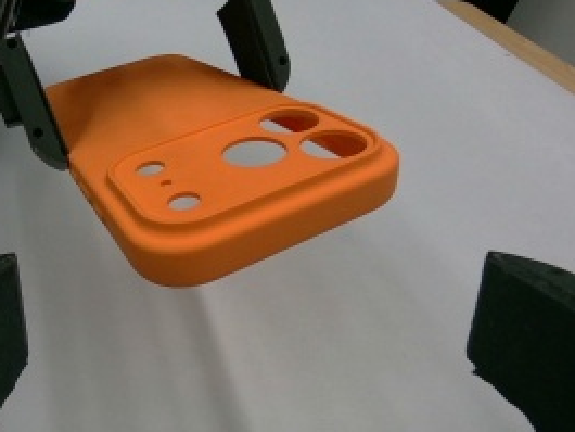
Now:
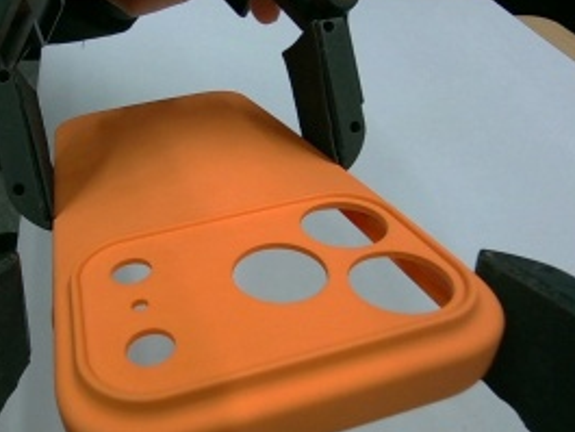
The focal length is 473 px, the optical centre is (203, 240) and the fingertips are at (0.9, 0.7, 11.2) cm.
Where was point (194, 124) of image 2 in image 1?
[152, 79]
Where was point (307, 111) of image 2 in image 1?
[243, 56]
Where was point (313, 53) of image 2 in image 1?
[243, 8]
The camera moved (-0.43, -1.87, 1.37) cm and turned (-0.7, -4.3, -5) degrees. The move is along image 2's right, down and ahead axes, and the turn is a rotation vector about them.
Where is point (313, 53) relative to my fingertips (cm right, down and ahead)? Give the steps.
Same point in image 1: (243, 8)
Lens distortion: small
With the camera's turn undone = (243, 8) rotated by (0.7, 4.3, 5) degrees = (300, 4)
Disparity in y = 4 - 53 = -49 px
Pixels from centre = 4 - 240 = -236 px
Depth = (focal length · move down - pixels from centre · move ahead) / disparity = (473 · (-1.87) - (-236) · 1.37) / (-49) = (-884.51 - (-323.32)) / (-49) = -561.19 / (-49) = 11.5 cm
Right of the camera = (x - centre x) · depth / focal length = (313 - 203) · 11.5 / 473 = 2.7 cm
Down from the camera = (y - centre y) · depth / focal length = (53 - 240) · 11.5 / 473 = -4.5 cm
Offset = (right, down, depth) - fingertips = (2.7, -4.5, 11.5) - (0.9, 0.7, 11.2) = (1.8, -5.2, 0.3) cm
Is that point where the fingertips would close? no
